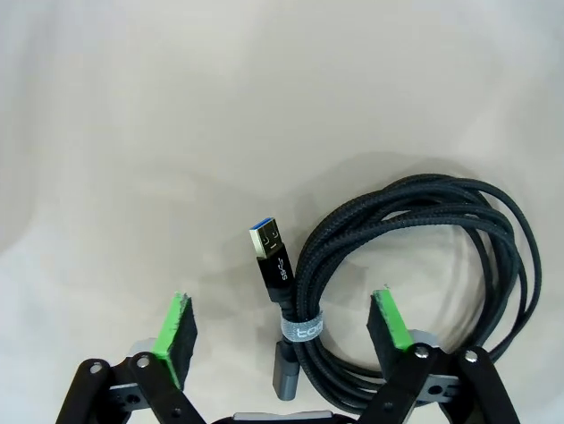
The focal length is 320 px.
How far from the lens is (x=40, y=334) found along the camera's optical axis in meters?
0.16

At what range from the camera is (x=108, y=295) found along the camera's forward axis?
150 mm

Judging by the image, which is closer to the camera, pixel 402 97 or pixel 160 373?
pixel 160 373

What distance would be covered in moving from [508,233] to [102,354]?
0.23 meters

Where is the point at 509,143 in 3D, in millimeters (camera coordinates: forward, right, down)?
(133, 115, -35)

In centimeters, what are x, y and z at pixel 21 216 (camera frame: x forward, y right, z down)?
(13.7, -14.2, 0.2)

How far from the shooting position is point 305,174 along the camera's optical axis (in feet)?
0.45

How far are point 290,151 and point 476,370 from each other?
4.28 inches

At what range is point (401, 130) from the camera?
0.13m

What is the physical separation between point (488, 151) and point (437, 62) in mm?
50

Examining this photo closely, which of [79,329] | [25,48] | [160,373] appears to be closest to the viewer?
[160,373]

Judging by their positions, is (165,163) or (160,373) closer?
(160,373)

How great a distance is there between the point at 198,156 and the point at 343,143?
6.1 cm

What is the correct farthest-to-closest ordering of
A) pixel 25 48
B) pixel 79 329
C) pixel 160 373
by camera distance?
pixel 79 329 → pixel 25 48 → pixel 160 373

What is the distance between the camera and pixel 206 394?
0.558ft

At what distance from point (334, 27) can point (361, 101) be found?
0.03m

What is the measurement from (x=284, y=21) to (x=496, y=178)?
12.5 centimetres

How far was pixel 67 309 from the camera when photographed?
0.501 feet

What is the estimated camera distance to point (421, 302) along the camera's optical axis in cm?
15.6

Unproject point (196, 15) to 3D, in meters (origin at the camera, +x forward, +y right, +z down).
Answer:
(0.116, -0.036, -0.082)

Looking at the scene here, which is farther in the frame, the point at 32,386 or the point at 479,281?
the point at 32,386

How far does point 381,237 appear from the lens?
0.14 m

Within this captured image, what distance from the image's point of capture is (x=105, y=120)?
0.414 ft
